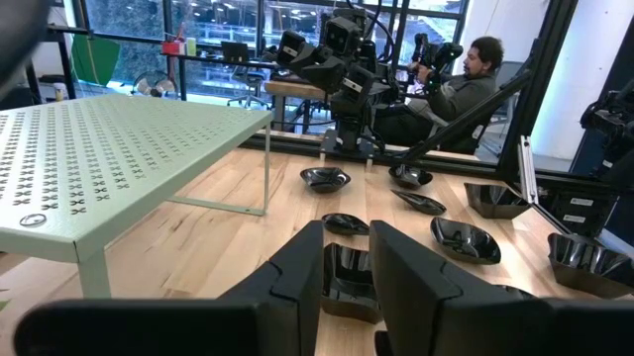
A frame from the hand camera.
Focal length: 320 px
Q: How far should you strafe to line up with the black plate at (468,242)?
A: Measured sideways from the fingers, the position of the black plate at (468,242) is 18.2 cm right.
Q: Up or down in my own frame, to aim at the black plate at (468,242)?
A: In image space, the end effector points at the black plate at (468,242) after moving down.
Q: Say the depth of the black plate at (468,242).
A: The black plate at (468,242) has a depth from the camera of 41.4 cm.
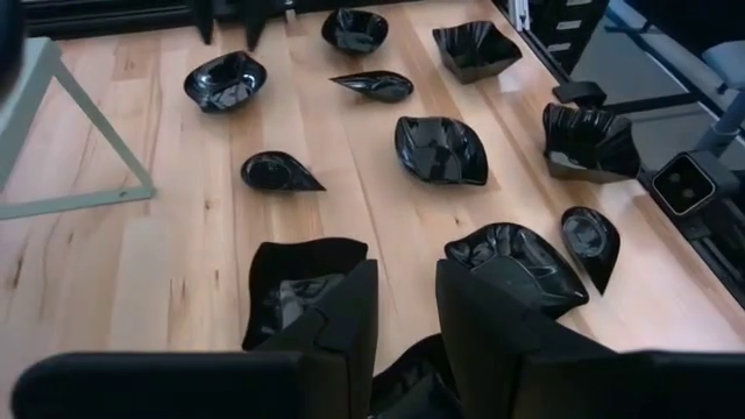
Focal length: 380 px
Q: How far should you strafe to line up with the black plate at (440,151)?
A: Measured sideways from the fingers, the position of the black plate at (440,151) is 5.2 cm right.
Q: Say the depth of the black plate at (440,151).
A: The black plate at (440,151) has a depth from the camera of 36.2 cm.
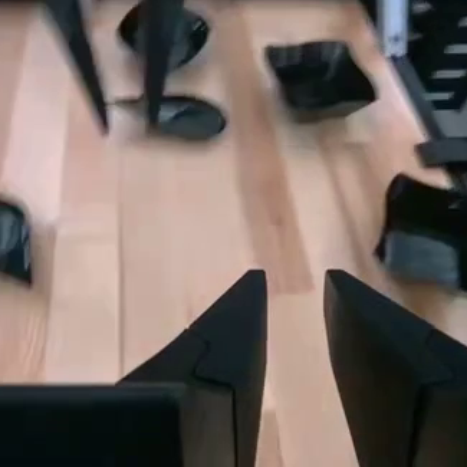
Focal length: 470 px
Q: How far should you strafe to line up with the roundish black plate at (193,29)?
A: Measured sideways from the fingers, the position of the roundish black plate at (193,29) is 7.2 cm left.
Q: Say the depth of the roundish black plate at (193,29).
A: The roundish black plate at (193,29) has a depth from the camera of 44.4 cm.
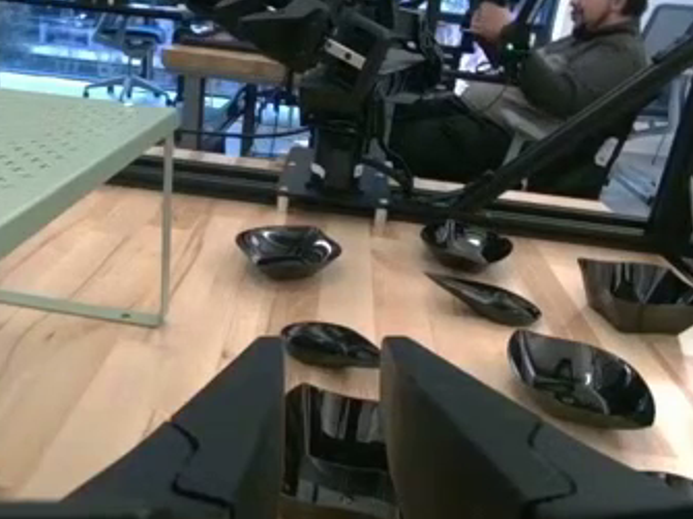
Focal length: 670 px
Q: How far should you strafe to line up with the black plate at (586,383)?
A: Measured sideways from the fingers, the position of the black plate at (586,383) is 18.2 cm right.
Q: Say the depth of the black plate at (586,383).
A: The black plate at (586,383) has a depth from the camera of 41.4 cm.
